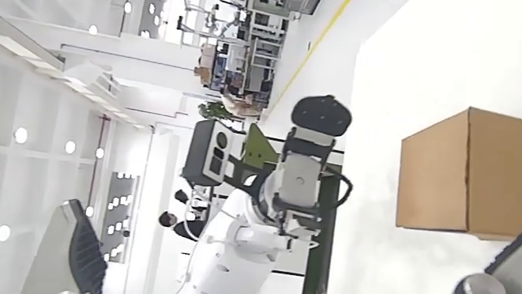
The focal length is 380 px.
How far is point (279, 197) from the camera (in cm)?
39.4
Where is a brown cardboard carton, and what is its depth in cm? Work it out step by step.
Pixel: (478, 171)
Opposite edges: (474, 234), (491, 112)
Apparent span = √((491 − 474)² + (234 − 112)²) = 123 px
Real span ≈ 8.2 cm
Depth = focal length × real span ÷ apparent span = 380 × 8.2 ÷ 123 = 25.3 cm
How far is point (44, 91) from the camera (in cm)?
523.4
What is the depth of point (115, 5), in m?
6.026
